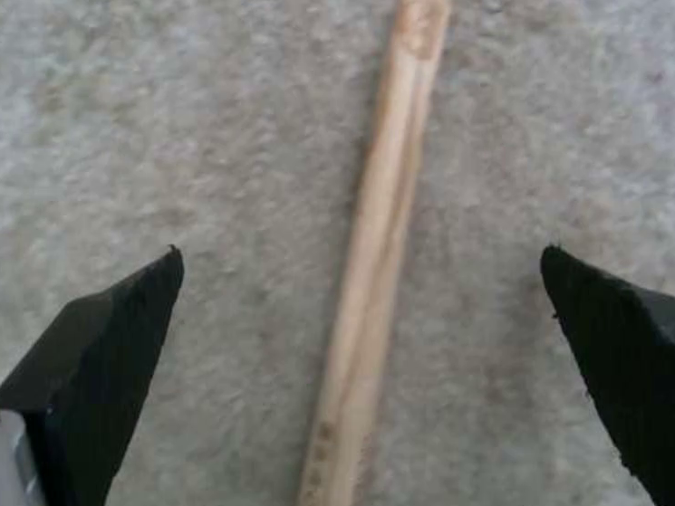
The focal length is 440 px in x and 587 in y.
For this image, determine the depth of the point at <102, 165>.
13.7 cm.
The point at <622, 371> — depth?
9.2 cm.
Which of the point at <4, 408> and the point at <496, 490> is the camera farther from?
The point at <496, 490>.
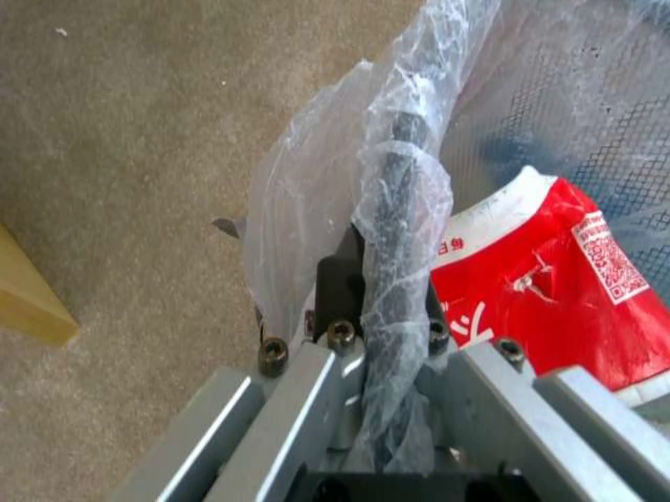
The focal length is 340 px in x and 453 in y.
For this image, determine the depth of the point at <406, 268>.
9.4 cm.
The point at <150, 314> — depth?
39.9 cm.
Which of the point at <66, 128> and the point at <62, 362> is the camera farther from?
The point at <66, 128>.
